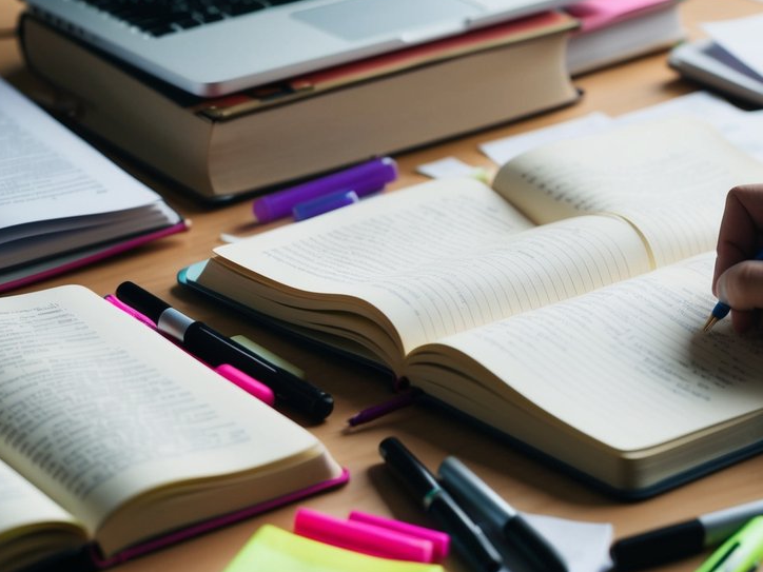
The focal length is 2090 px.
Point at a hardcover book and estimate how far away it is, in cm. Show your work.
Pixel: (308, 104)
Edge pixels: (66, 119), (572, 84)
Size in pixels = √((572 - 66)² + (119 - 84)²) = 507 px
True size ≈ 24.0 cm
Depth = focal length · true size / size in pixels = 2090 · 24.0 / 507 = 98.9 cm
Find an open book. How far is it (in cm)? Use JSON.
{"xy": [572, 303], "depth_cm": 82.5}
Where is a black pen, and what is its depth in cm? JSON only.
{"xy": [741, 514], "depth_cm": 73.1}
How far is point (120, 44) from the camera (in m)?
0.98
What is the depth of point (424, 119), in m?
1.00
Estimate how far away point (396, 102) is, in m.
0.99
